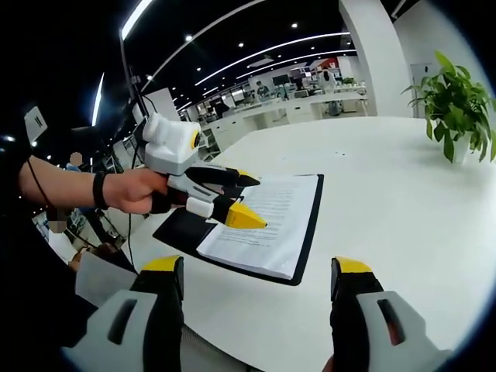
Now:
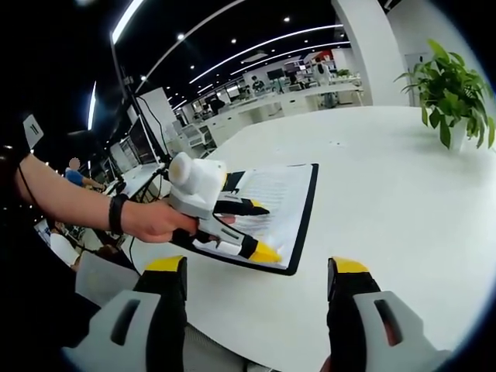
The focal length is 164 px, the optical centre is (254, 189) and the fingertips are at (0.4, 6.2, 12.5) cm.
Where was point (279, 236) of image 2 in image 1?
[285, 245]
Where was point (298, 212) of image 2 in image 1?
[303, 223]
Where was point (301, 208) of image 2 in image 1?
[307, 219]
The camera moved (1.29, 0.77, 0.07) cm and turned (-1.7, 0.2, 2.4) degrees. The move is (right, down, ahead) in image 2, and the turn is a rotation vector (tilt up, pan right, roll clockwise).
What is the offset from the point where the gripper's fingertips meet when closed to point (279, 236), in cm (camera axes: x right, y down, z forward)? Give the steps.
Match in image 1: (285, 245)
Lens distortion: small
Corrected for the turn = (285, 245) rotated by (1.7, -0.2, -2.4) degrees = (286, 238)
Disparity in x = 286 - 279 = 7 px, too small to triangulate
Depth ≈ 27.7 cm
Right of the camera ≈ 4.4 cm
Down from the camera ≈ 8.1 cm
Offset = (right, down, depth) - fingertips = (4.4, 8.1, 27.7) - (0.4, 6.2, 12.5) = (4.0, 1.9, 15.2) cm
If I closed now, would that point be between the fingertips? no
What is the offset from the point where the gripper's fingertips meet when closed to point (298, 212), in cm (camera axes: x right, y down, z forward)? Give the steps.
Match in image 1: (303, 223)
Lens distortion: small
Corrected for the turn = (303, 223) rotated by (1.7, -0.2, -2.4) degrees = (303, 216)
Disparity in x = 303 - 298 = 5 px, too small to triangulate
Depth ≈ 31.0 cm
Right of the camera ≈ 8.6 cm
Down from the camera ≈ 4.5 cm
Offset = (right, down, depth) - fingertips = (8.6, 4.5, 31.0) - (0.4, 6.2, 12.5) = (8.2, -1.7, 18.5) cm
If I closed now, would that point be between the fingertips? no
